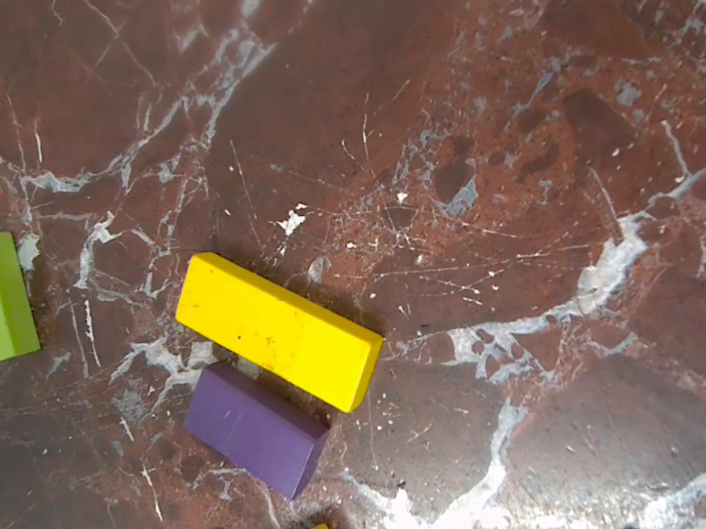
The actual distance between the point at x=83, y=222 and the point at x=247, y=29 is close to 126 mm.
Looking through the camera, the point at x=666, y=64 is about 179 mm away.
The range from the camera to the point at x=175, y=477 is 286 mm.
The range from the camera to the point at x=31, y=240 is 310 mm.
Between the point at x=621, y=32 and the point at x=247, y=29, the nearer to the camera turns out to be the point at x=621, y=32.
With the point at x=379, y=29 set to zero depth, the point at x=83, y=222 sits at 73 mm.
